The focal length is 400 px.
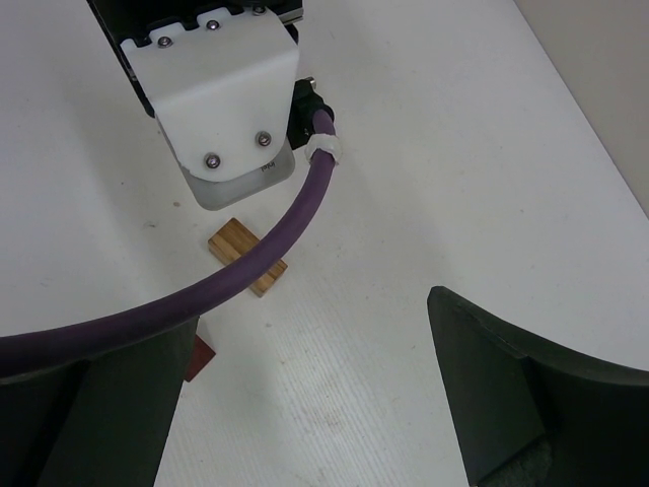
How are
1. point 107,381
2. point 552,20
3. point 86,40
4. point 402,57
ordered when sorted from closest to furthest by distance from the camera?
point 107,381 → point 86,40 → point 402,57 → point 552,20

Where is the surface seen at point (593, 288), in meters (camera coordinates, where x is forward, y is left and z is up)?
(0.419, -0.283, -0.045)

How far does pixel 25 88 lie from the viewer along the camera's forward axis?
33.8 centimetres

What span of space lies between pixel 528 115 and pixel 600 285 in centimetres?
20.8

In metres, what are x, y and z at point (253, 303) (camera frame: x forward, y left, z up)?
(0.333, 0.061, -0.048)

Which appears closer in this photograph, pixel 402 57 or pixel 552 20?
pixel 402 57

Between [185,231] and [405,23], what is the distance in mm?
346

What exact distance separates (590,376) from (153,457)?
0.110m

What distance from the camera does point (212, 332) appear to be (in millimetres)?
319

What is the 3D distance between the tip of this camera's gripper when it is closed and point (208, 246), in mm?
194

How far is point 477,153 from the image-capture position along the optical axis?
0.432 meters

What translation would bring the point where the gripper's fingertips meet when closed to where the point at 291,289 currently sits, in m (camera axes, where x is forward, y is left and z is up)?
(0.194, 0.025, -0.018)

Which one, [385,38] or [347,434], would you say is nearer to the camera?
[347,434]

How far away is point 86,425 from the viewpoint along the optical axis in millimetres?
81

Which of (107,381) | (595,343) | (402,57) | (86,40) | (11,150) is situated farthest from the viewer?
(402,57)

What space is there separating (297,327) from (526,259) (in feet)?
0.811

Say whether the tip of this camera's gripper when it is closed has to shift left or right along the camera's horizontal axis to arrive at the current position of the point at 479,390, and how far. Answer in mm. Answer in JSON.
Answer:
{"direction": "right", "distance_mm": 44}

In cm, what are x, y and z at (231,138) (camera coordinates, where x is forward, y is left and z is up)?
(13.9, 3.3, 3.7)

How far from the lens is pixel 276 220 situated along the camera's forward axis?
35.8 centimetres

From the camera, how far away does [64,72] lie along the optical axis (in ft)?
1.146

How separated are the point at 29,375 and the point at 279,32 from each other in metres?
0.127

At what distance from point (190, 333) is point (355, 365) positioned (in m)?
0.221

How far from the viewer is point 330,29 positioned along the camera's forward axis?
1.417 feet

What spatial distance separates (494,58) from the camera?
0.479 m

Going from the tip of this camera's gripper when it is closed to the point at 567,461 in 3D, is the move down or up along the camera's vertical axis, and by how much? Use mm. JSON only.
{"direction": "down", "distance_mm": 17}

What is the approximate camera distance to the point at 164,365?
11.9 cm
